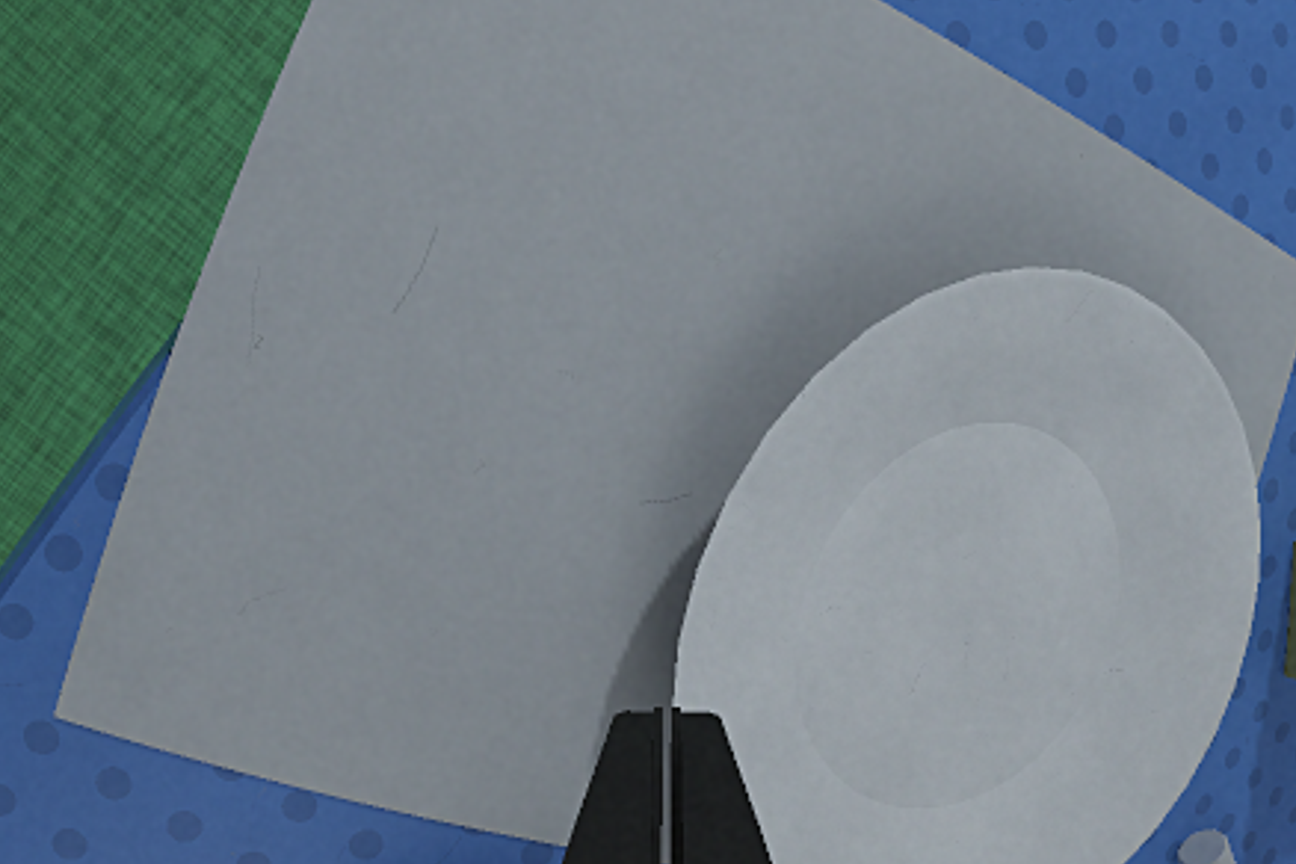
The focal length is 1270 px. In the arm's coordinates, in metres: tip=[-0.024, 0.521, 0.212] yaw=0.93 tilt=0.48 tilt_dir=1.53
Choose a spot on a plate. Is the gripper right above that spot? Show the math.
Plate: pixel (977, 613)
Spot straight below the gripper: (344, 420)
Error right in the picture ≈ 0.169 m
Error up in the picture ≈ -0.063 m
Picture right, in the arm's axes = (cos(yaw), sin(yaw)) = (cos(0.93), sin(0.93)) = (0.598, 0.802)
Picture up, in the arm's axes = (-sin(yaw), cos(yaw)) = (-0.802, 0.598)
Move = error right × picture right + error up × picture up = 0.169 × (0.598, 0.802) + (-0.063) × (-0.802, 0.598) = (0.152, 0.098) m
Target = tip + move = (-0.024, 0.521) + (0.152, 0.098) = (0.128, 0.619) m
Distance to move = √(0.152² + 0.098²) = 0.181 m
Lined up (within 0.02 m)? 0.181 ≥ 0.02, so no
